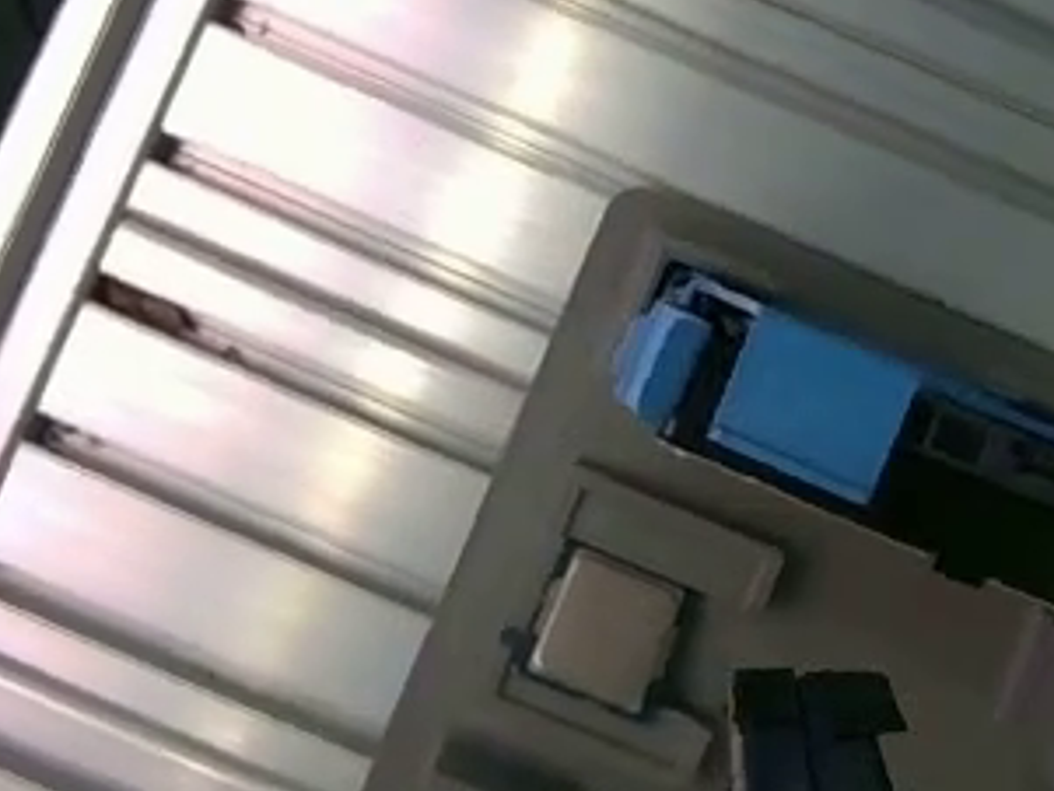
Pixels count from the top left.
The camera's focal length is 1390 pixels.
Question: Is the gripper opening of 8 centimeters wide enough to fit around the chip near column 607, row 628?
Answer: yep

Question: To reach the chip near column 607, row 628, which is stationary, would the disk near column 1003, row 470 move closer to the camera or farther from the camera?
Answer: farther

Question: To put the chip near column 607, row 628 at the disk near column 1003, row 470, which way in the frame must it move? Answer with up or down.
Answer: up

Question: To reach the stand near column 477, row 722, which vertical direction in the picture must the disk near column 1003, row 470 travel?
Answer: down

